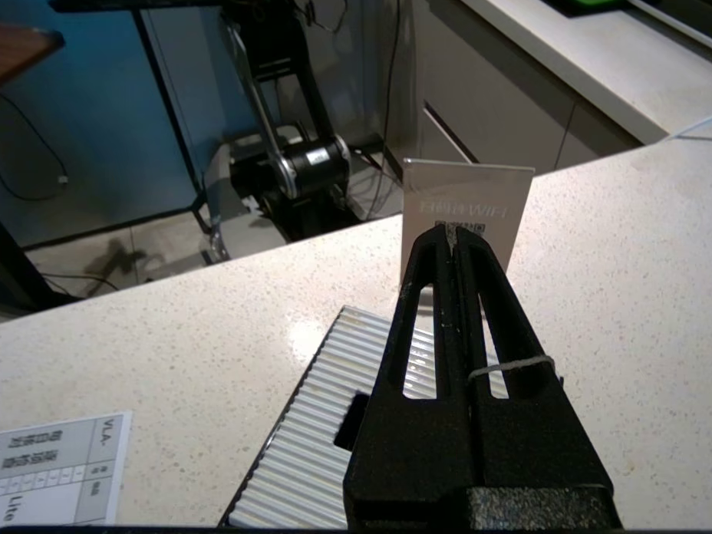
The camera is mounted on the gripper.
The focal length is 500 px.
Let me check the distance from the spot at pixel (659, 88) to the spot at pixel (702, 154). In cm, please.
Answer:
About 18.6 cm.
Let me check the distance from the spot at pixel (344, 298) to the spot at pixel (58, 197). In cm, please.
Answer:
About 149.1 cm.
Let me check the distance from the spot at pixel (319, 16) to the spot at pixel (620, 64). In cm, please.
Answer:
About 105.3 cm.
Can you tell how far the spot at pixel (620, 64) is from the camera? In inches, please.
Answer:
About 32.2 in.
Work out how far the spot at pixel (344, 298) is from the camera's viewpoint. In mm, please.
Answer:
About 500 mm.
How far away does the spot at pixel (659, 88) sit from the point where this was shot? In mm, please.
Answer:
About 763 mm.
